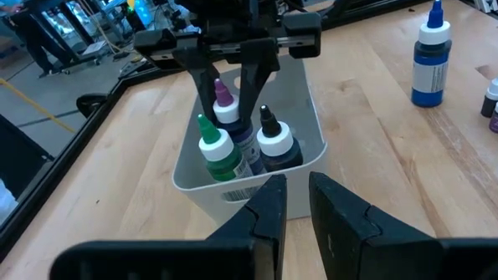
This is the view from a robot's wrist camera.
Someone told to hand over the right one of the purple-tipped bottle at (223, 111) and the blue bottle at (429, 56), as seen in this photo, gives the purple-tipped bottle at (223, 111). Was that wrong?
yes
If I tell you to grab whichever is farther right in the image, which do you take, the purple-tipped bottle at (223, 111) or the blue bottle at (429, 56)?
the blue bottle
